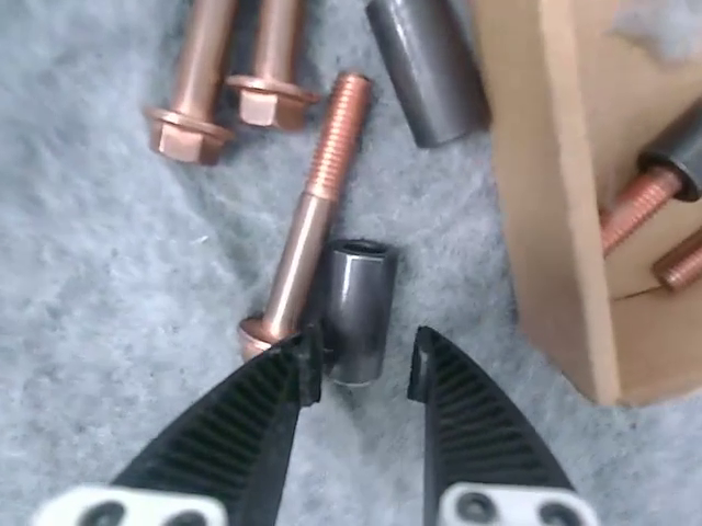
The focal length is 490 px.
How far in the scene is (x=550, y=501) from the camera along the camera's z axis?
75 mm

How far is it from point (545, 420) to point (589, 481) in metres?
0.03

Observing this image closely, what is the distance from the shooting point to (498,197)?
0.437 ft

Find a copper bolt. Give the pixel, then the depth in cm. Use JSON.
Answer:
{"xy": [308, 218], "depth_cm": 12.4}

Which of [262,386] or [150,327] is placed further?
[150,327]

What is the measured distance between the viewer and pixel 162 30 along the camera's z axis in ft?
0.38

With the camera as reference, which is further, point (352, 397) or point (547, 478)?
point (352, 397)

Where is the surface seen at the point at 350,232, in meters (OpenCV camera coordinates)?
(-0.003, -0.008, 0.132)

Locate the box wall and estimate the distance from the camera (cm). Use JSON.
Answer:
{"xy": [547, 186], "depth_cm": 10.0}

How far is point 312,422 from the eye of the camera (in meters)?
0.14

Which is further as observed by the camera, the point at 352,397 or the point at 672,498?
the point at 672,498

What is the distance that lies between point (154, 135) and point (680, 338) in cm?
13.6

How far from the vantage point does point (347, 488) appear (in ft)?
0.49

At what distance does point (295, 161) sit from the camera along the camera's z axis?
0.13 meters

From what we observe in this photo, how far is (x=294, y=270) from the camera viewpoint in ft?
0.41

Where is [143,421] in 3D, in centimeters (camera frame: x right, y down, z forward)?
(-6.0, 4.3, 13.6)

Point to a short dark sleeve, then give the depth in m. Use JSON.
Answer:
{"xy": [360, 305], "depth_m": 0.121}

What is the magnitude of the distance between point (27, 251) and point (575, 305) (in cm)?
12.9

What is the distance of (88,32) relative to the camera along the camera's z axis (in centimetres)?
11.3

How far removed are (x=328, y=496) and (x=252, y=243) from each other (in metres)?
0.08
